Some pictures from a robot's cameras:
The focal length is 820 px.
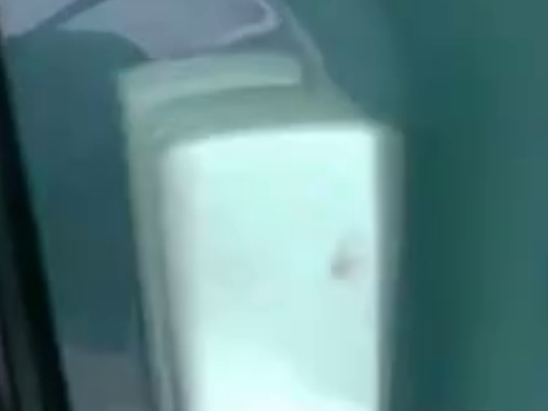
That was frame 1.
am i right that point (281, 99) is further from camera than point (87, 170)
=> no
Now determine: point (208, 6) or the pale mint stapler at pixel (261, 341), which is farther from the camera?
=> point (208, 6)
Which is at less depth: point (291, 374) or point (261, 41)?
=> point (291, 374)
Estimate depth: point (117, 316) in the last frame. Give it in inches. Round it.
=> 6 inches
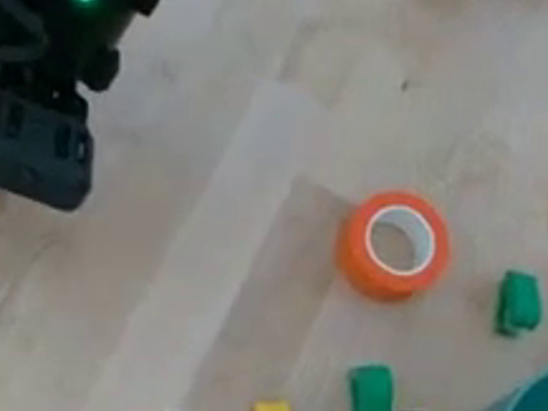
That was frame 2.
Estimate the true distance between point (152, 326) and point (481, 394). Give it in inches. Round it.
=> 8 inches
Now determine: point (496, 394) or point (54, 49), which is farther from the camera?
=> point (496, 394)
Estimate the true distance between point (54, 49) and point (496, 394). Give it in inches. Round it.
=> 13 inches
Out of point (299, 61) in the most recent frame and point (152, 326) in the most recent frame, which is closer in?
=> point (152, 326) in the most recent frame
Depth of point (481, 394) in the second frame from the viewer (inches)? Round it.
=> 19 inches
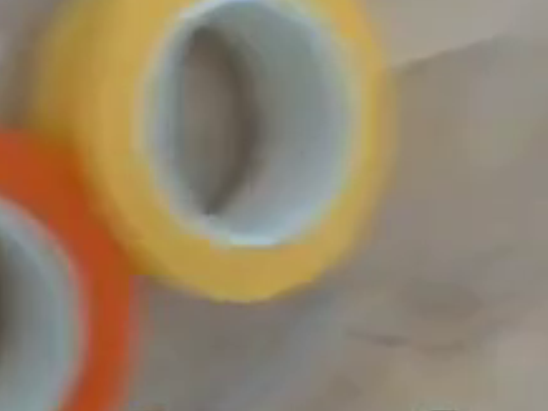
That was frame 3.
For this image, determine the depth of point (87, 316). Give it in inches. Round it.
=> 5 inches
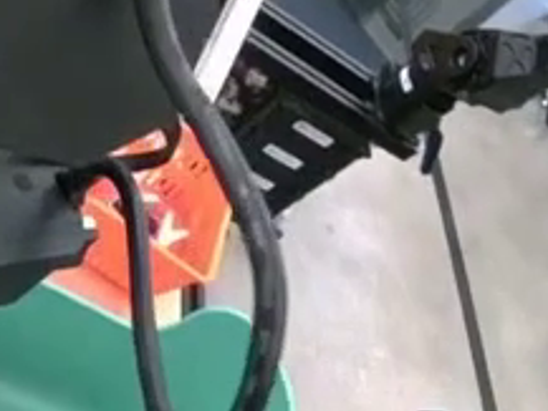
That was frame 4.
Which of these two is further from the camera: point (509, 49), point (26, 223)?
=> point (509, 49)
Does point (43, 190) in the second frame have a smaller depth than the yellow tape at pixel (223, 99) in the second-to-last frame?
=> no
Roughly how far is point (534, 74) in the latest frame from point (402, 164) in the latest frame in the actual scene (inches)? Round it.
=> 85 inches
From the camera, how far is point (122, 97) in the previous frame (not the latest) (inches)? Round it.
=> 5 inches
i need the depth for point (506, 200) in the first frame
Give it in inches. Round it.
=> 5 inches
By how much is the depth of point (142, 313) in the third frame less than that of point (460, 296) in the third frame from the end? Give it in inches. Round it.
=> 14 inches
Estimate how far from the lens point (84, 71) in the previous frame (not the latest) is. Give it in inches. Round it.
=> 5 inches
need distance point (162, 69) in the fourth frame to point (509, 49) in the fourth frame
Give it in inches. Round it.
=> 27 inches
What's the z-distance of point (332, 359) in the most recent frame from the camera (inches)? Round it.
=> 82 inches
